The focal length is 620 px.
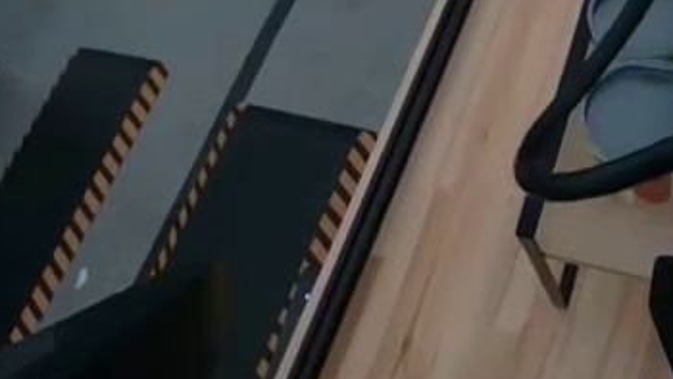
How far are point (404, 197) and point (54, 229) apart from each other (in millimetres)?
1725

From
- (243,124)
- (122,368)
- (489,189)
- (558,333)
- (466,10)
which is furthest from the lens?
(243,124)

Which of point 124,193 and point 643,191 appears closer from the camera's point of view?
point 643,191

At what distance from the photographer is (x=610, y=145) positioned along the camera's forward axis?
0.317 metres

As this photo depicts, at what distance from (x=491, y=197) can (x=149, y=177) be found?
160.3 centimetres

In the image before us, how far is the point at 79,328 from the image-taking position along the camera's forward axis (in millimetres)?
78

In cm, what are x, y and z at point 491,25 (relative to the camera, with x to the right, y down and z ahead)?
(15.9, -16.7, 62.3)

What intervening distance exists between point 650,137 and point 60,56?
2479mm

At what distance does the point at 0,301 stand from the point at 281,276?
977mm

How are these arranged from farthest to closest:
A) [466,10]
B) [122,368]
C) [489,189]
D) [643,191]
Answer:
1. [466,10]
2. [489,189]
3. [643,191]
4. [122,368]

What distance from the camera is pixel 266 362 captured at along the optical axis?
1.538 m

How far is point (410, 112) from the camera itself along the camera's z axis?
0.609 m

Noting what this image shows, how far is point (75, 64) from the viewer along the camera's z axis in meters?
2.337

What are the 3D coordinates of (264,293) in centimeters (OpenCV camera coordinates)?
(-17.9, 26.4, 161.7)

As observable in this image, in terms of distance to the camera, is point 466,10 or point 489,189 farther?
point 466,10

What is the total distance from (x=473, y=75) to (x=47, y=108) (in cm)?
205.5

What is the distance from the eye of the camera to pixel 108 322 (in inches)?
3.13

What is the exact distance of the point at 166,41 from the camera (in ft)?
7.287

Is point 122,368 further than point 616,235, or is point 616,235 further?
point 616,235

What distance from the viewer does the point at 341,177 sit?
1.659 meters

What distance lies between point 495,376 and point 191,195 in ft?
4.839

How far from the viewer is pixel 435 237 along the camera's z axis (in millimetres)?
560

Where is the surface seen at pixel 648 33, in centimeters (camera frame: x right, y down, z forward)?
(17.6, -8.8, 33.2)
